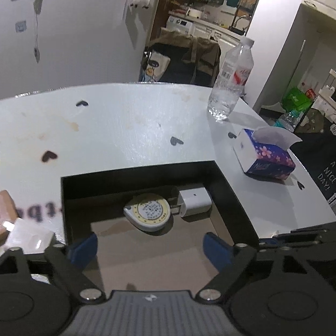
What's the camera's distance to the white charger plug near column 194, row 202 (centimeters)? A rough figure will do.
Around 27 cm.
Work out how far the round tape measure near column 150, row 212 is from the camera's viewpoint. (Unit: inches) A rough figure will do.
Around 10 in.
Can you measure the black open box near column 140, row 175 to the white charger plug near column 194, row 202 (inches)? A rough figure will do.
Around 3 in.
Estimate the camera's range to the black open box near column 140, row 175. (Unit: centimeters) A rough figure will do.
Around 24 cm.
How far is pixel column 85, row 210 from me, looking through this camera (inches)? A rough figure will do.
Around 10 in.
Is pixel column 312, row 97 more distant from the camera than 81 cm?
Yep.
